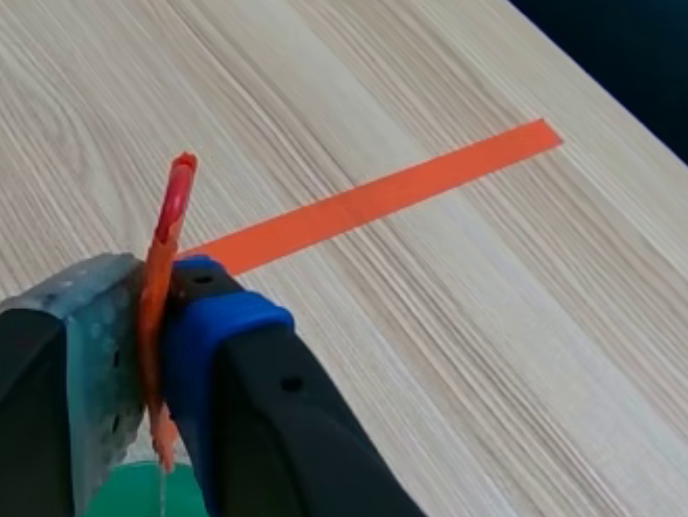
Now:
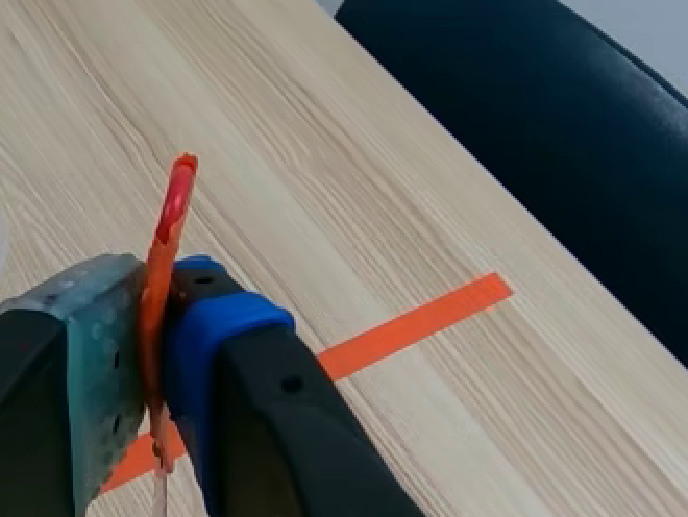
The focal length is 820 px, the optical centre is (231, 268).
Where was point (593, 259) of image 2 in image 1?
[641, 119]
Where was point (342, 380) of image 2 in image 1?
[375, 222]
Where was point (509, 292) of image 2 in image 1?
[559, 141]
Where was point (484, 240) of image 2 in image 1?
[527, 86]
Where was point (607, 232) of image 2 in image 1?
[660, 87]
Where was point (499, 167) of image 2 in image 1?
[533, 19]
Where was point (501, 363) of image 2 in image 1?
[556, 214]
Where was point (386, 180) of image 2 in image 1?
[413, 15]
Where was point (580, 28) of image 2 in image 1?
out of view
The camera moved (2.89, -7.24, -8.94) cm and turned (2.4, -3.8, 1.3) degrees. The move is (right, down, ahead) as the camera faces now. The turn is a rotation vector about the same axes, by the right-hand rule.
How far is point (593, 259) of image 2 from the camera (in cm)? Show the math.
In image 1: (641, 119)
Lens distortion: small
Corrected for the turn = (641, 119) rotated by (-2.4, 3.8, -1.3) degrees = (705, 139)
Parallax in y = 139 − 259 = -120 px
Pixels from centre = 139 − 268 = -129 px
Depth = (focal length × move down − pixels from centre × move ahead) ÷ parallax = (820 × (-7.24) − (-129) × (-8.94)) ÷ (-120) = (-5936.8 − 1153.26) ÷ (-120) = -7090.06 ÷ (-120) = 59.1 cm
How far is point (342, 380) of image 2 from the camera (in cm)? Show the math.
In image 1: (375, 222)
Lens distortion: small
Corrected for the turn = (375, 222) rotated by (-2.4, 3.8, -1.3) degrees = (431, 252)
Parallax in y = 252 − 380 = -128 px
Pixels from centre = 252 − 268 = -16 px
Depth = (focal length × move down − pixels from centre × move ahead) ÷ parallax = (820 × (-7.24) − (-16) × (-8.94)) ÷ (-128) = (-5936.8 − 143.04) ÷ (-128) = -6079.84 ÷ (-128) = 47.5 cm
